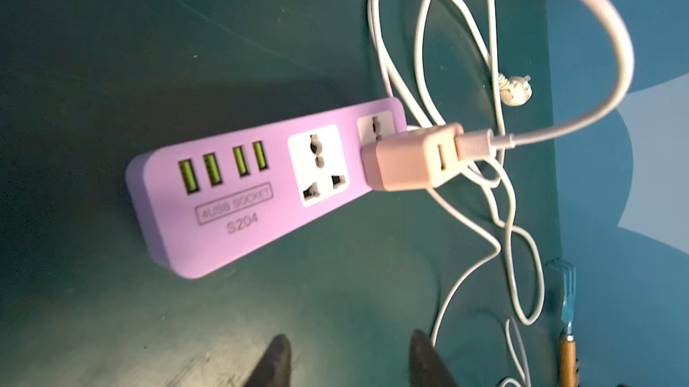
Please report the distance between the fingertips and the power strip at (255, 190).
7.0 centimetres
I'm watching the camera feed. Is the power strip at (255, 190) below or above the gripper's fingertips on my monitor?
above
